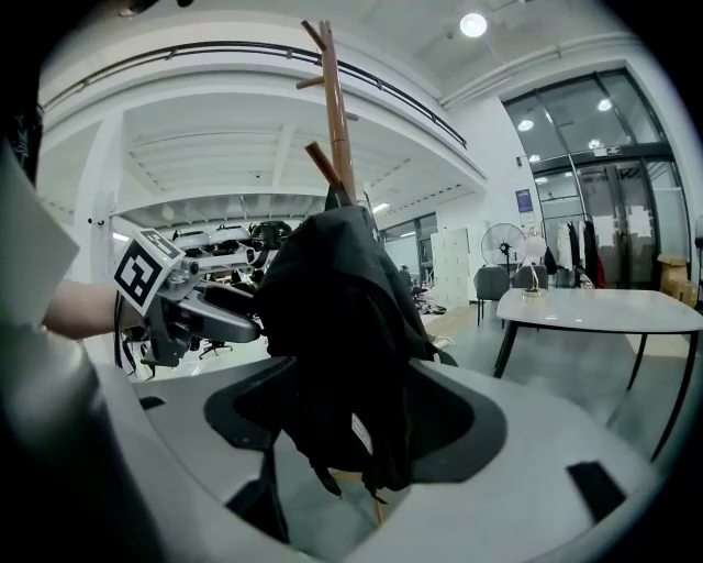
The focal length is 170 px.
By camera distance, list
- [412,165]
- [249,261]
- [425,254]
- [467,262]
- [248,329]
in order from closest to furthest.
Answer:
[248,329] → [249,261] → [412,165] → [467,262] → [425,254]

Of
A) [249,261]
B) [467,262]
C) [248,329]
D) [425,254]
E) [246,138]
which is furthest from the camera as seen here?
[425,254]

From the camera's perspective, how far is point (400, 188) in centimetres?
352.5

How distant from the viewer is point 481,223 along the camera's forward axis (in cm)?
306.6

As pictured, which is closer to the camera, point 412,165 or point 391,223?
point 412,165

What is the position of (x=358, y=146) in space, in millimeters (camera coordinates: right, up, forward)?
(90, 1915, 2036)

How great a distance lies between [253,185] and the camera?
8.225ft

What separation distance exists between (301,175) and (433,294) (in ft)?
13.624

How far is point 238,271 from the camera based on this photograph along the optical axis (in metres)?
1.411

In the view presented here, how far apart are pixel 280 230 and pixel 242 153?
1.804 m

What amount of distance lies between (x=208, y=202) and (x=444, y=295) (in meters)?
4.635

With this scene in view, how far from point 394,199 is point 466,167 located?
6.930 feet

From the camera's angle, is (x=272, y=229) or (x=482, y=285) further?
(x=482, y=285)

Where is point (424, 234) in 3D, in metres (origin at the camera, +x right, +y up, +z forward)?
(2.297, 1.409, 4.959)

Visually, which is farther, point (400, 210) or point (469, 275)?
point (400, 210)

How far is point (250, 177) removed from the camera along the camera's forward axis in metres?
2.285

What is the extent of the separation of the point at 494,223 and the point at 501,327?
2.384 meters

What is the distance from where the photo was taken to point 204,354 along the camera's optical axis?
2.418 m

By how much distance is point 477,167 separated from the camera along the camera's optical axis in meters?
2.455

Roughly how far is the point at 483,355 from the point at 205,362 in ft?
13.041

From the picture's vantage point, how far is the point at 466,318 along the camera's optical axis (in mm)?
2661

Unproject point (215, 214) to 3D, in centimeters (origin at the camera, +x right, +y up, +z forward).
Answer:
(-118.1, 55.4, 114.6)

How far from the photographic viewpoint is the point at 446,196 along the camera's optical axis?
3.727 meters
